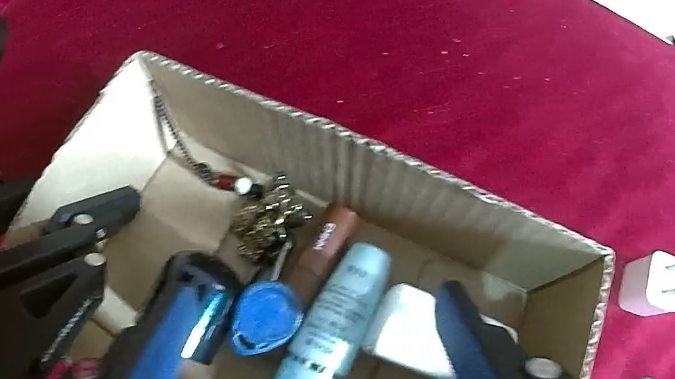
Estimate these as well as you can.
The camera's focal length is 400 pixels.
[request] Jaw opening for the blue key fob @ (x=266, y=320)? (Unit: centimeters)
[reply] Approximately 2.7cm.
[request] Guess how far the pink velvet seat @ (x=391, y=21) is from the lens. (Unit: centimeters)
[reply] Approximately 24.2cm.
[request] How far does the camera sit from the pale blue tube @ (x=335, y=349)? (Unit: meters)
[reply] Approximately 0.145m.
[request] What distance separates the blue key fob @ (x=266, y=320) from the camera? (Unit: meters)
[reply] Approximately 0.150m.
